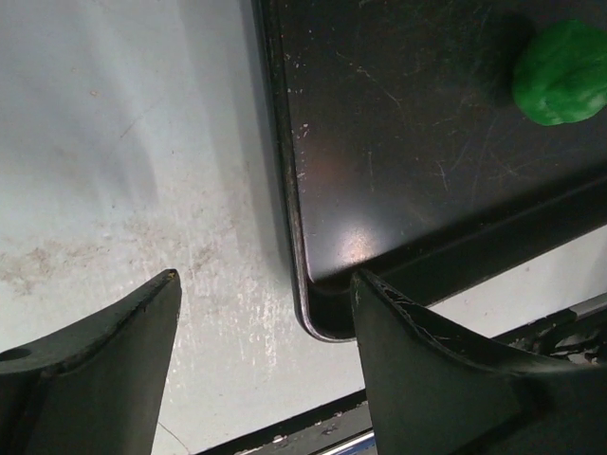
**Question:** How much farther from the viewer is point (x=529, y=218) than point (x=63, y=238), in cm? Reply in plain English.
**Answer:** The distance from the camera to point (x=529, y=218) exceeds that to point (x=63, y=238) by 13.3 cm.

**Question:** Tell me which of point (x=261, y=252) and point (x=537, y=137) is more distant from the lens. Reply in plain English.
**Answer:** Comparing how far point (x=261, y=252) and point (x=537, y=137) are from the camera, the farther is point (x=537, y=137).

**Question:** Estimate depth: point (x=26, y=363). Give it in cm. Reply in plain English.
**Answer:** From where the picture was taken, point (x=26, y=363) is about 6.1 cm away.

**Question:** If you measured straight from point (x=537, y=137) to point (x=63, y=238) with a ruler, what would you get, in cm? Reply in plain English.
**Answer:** Straight-line distance, point (x=537, y=137) to point (x=63, y=238): 24.8 cm.

